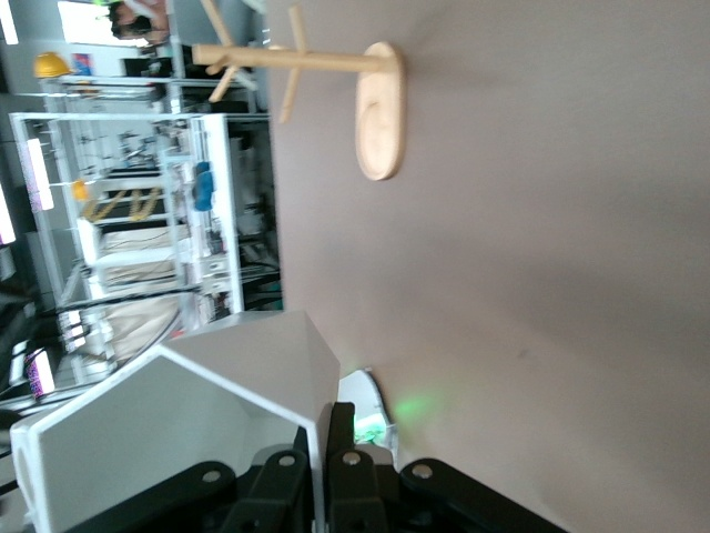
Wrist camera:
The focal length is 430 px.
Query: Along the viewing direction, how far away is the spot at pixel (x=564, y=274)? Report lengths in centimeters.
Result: Somewhere near 45.1 cm.
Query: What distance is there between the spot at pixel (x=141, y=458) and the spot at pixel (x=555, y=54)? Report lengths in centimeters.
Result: Looks like 47.3 cm.
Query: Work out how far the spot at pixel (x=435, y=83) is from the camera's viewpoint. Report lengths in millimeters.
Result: I'd estimate 571 mm.
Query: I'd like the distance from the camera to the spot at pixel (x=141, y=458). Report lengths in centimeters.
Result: Around 17.9 cm.
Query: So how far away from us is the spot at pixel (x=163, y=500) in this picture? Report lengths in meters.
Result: 0.099 m, roughly.
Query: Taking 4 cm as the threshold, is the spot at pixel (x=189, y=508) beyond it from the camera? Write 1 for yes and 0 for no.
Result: 1
